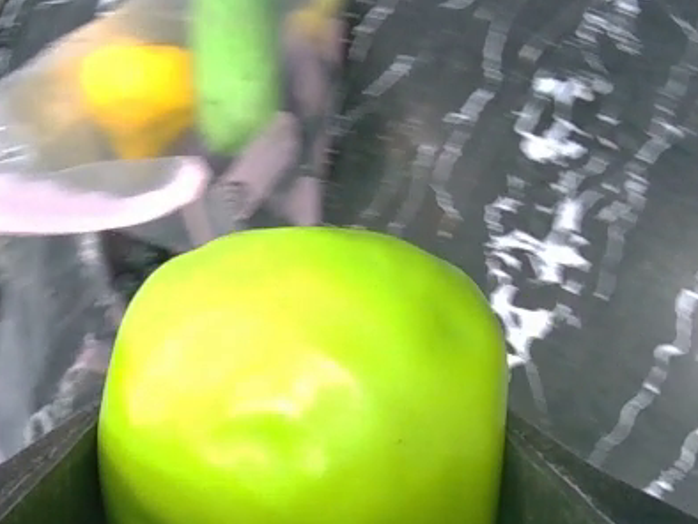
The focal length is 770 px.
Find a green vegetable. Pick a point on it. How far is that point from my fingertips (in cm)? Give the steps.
Where the fingertips would meet: pixel (297, 418), depth: about 14.9 cm
Green vegetable: pixel (303, 413), depth: about 10.8 cm
Ahead = object depth - fingertip depth = 10.8 - 14.9 = -4.1 cm
Right of the fingertips: about 0.1 cm
Down from the fingertips: about -0.6 cm
Straight-line distance = sqrt(ahead^2 + right^2 + down^2) = sqrt((-4.1)^2 + 0.1^2 + (-0.6)^2) = 4.1 cm
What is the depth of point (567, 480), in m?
0.102
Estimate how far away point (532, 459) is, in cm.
11.3
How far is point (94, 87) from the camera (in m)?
0.409
